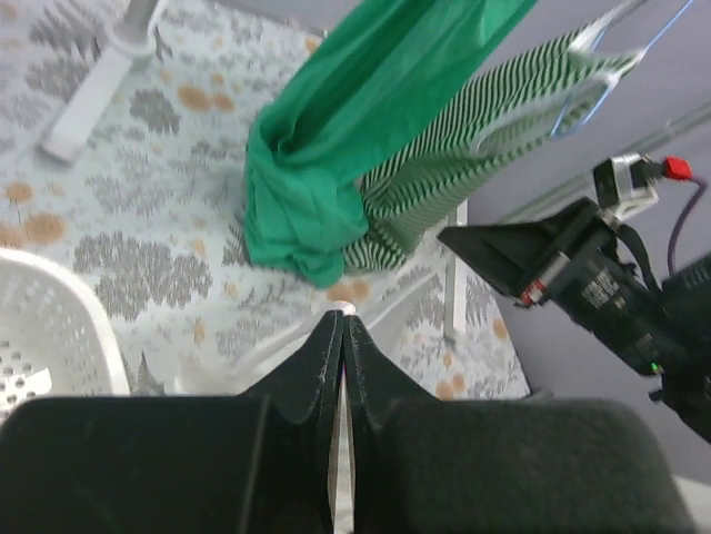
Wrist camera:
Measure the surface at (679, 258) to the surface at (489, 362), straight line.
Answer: approx 12.8 in
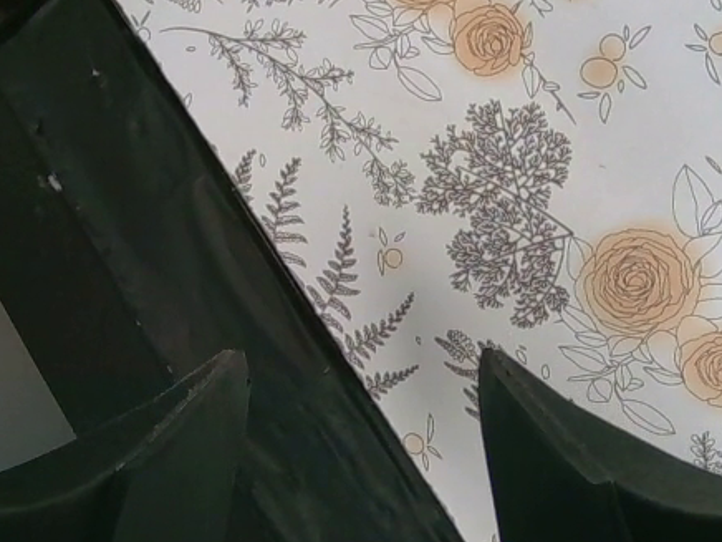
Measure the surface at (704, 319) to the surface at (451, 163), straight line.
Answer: approx 4.2 in
